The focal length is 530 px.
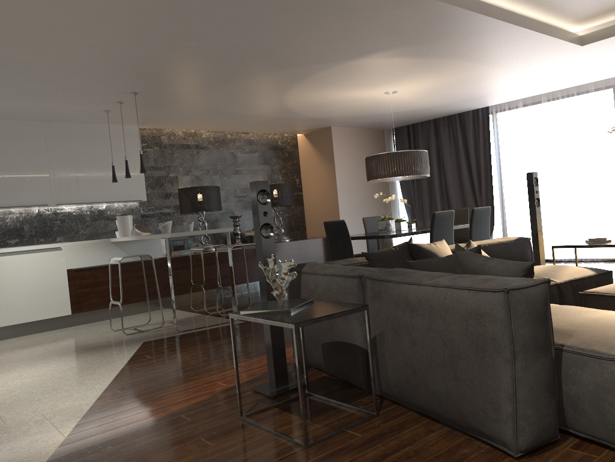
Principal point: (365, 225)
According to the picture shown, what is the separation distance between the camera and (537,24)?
4.78 metres

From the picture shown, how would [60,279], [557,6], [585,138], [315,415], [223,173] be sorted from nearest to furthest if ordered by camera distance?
[315,415], [557,6], [60,279], [585,138], [223,173]

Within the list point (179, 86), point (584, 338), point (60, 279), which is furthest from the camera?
point (60, 279)

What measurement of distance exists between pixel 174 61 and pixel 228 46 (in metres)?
0.60

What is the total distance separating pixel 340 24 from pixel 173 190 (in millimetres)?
4710

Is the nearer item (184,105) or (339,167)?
(184,105)

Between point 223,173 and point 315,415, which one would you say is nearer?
point 315,415

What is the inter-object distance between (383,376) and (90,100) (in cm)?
472

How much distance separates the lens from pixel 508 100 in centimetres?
787

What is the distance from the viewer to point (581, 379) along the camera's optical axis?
6.93 feet

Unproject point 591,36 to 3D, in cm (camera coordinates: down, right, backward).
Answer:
(-188, 226, -528)

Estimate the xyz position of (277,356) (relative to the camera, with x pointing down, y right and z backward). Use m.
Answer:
(0.79, -0.53, -3.19)

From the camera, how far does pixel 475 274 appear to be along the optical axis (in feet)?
8.50

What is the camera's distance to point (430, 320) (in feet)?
7.84

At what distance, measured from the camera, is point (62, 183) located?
21.5 ft

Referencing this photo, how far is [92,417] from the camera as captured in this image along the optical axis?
9.94 feet

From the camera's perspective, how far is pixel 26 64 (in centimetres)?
436

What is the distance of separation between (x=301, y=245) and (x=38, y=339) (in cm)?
388

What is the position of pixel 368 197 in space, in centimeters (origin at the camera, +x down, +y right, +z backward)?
(-49, 5, -928)

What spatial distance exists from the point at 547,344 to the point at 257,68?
3996 mm

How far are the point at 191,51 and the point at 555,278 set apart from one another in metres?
3.45

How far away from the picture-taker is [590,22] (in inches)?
206

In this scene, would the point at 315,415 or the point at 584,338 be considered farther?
the point at 315,415
